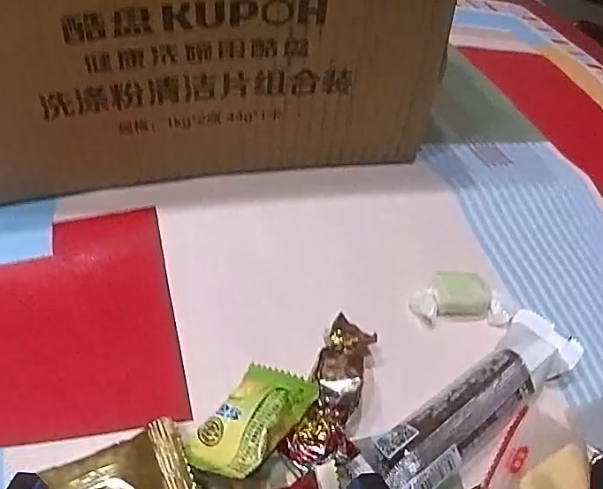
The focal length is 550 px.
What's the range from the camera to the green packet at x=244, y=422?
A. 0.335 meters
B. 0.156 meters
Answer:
B.
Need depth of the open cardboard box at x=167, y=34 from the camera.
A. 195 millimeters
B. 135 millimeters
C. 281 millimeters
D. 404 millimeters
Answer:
A.
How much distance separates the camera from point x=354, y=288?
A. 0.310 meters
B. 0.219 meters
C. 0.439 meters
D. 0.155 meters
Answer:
B.
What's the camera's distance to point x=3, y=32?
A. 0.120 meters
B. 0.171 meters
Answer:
B.
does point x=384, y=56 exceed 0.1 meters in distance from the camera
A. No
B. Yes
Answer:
B.
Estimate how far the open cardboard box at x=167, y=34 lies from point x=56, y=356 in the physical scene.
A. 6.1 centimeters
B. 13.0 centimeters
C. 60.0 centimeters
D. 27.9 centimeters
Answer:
B.
